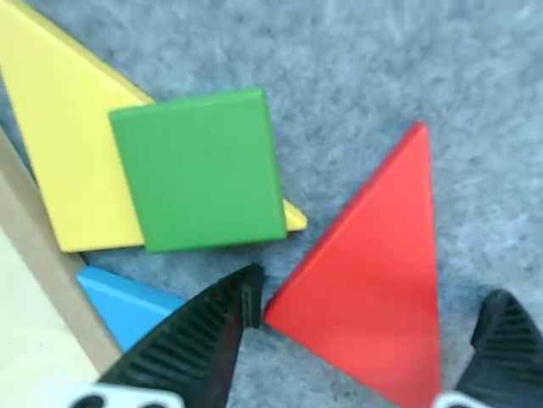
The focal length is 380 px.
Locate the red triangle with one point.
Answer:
(366, 280)

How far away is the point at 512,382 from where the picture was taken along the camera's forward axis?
0.247 feet

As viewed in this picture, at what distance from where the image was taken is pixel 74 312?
0.108m

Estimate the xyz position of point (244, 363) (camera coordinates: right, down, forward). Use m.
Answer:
(-0.012, 0.050, 0.121)

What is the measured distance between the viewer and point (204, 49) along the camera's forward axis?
0.090 m

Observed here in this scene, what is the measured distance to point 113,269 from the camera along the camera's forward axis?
0.113 metres

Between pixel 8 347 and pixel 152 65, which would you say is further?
pixel 8 347

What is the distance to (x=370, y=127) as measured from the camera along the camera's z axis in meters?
0.094

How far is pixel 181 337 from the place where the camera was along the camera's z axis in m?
0.087

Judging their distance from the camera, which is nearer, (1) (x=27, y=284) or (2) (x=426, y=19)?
(2) (x=426, y=19)

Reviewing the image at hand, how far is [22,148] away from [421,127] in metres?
0.102

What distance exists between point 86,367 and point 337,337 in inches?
3.21

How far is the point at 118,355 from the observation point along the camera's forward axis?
0.368ft

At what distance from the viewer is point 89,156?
9.2cm

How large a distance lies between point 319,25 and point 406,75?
23mm

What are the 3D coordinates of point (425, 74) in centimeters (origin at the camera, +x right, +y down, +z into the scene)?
(3.4, -3.0, 8.9)

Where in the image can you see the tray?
(37, 247)

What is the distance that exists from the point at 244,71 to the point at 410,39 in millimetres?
39

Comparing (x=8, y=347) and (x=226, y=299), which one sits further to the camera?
(x=8, y=347)
